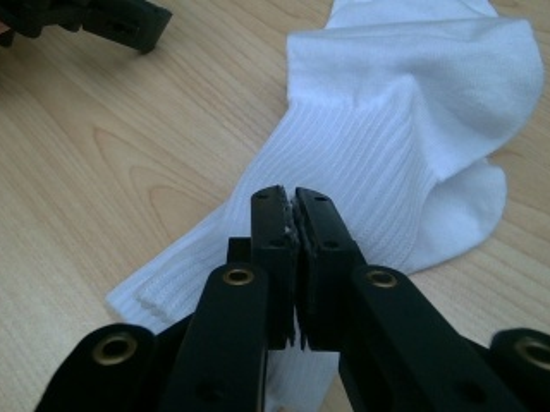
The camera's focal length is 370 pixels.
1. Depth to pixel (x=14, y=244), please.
15.2 cm
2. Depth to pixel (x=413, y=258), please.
14.8 cm
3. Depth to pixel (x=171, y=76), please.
19.4 cm
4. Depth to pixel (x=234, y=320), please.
6.0 cm
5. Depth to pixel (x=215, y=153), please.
17.3 cm
